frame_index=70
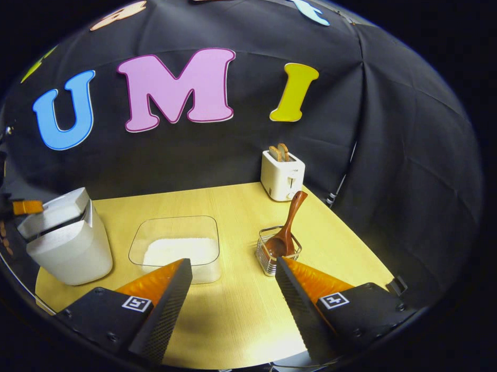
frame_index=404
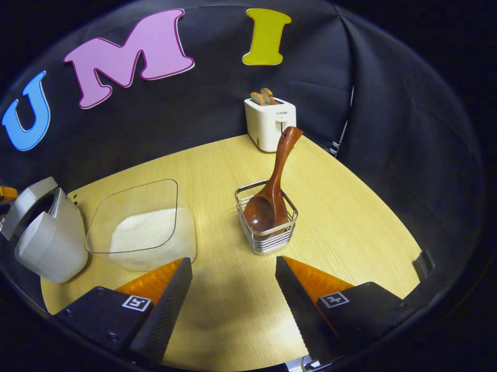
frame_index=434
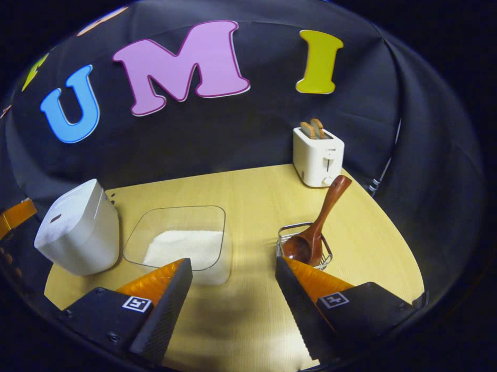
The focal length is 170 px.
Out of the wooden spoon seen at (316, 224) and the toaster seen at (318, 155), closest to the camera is the wooden spoon.
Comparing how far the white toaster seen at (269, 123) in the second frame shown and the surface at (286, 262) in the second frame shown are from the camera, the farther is the white toaster seen at (269, 123) in the second frame shown.
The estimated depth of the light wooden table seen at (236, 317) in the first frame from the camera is 25.1 cm.
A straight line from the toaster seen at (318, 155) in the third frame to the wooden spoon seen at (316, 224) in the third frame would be 28.7 cm long.
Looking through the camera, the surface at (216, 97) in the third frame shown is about 42.7 cm away.
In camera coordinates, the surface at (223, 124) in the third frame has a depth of 51.8 cm.
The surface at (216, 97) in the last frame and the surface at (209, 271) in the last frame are 48.3 cm apart.
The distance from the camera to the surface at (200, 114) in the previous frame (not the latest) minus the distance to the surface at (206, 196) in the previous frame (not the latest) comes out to 10.8 cm.
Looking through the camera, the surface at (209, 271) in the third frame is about 22.8 cm away.
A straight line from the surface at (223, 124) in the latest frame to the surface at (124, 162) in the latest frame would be 40.3 cm long.
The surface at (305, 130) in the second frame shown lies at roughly 70.7 cm from the camera.
